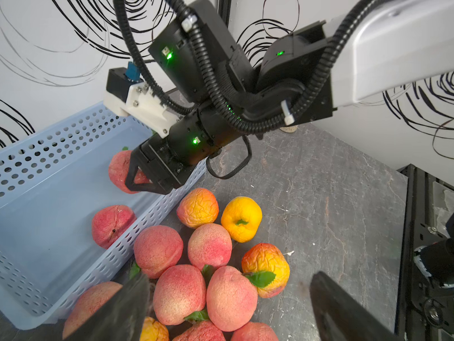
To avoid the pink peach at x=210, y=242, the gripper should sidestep right.
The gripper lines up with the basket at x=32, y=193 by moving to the left.
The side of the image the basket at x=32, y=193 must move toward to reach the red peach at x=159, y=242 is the right.
